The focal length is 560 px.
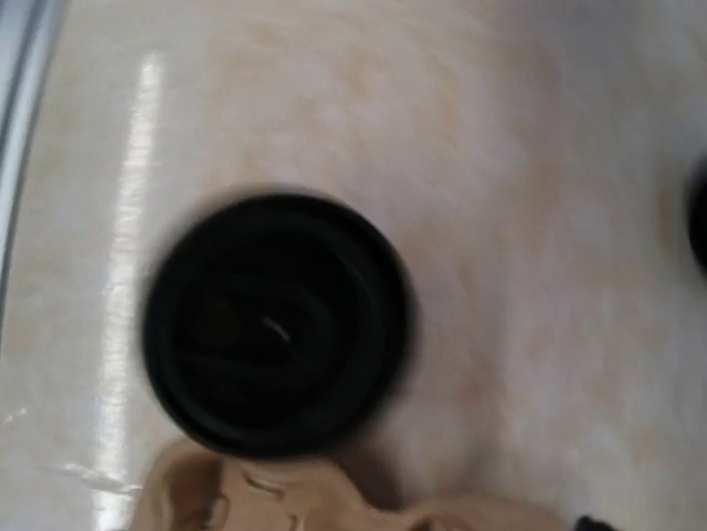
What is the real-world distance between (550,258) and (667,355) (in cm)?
9.3

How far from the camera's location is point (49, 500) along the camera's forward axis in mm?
269

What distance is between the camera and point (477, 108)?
312 millimetres

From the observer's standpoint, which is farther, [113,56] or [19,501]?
[113,56]

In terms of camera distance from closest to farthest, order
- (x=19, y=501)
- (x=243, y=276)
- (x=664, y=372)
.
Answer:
(x=243, y=276)
(x=19, y=501)
(x=664, y=372)

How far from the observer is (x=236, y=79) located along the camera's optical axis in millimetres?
304

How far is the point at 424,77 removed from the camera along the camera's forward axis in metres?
0.31

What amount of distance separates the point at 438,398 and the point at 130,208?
192 millimetres

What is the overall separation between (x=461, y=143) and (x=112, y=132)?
0.641 ft

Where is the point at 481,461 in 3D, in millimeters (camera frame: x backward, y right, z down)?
(-286, 71, 104)

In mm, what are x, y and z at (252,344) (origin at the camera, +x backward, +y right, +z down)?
(-164, -28, 23)

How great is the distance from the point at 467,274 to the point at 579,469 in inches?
4.94

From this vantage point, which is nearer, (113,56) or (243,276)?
(243,276)

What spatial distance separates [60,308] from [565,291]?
0.905 feet

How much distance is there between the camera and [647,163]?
0.32 meters

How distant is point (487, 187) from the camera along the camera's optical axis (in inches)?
12.06

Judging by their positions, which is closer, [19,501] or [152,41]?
[19,501]

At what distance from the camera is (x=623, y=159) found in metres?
0.32

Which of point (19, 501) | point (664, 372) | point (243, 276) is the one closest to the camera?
point (243, 276)

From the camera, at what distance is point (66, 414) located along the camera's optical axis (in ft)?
0.90

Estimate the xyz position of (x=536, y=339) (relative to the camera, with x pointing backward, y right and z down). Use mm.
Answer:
(-297, 102, 40)

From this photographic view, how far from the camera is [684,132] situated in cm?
32.1

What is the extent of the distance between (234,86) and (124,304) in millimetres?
133
